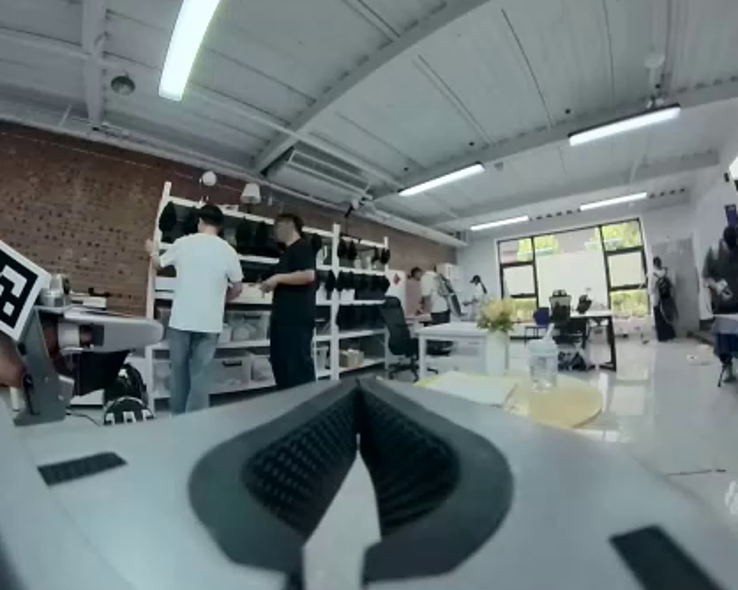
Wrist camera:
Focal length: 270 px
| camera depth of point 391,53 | 145 cm. |
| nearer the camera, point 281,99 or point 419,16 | Point 419,16. |
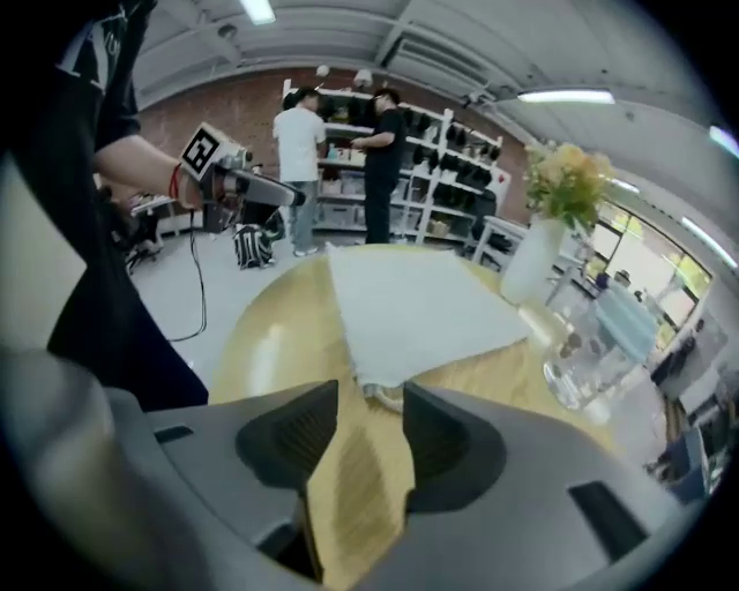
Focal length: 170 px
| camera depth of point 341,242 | 228 cm. |
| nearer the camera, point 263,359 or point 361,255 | Point 263,359. |
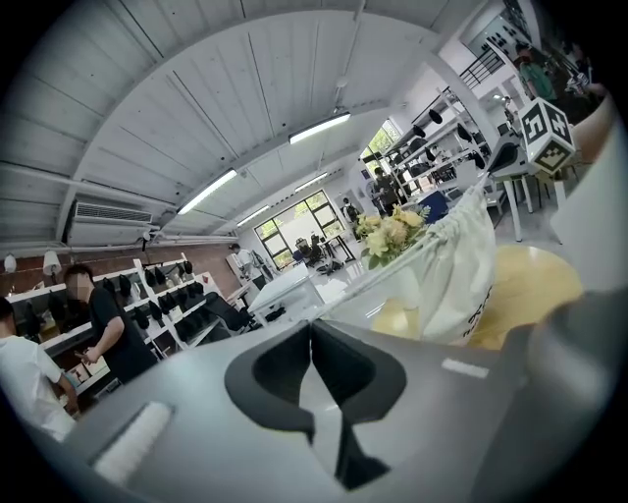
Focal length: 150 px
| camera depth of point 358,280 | 255 cm. |
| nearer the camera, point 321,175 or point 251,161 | Point 251,161. |
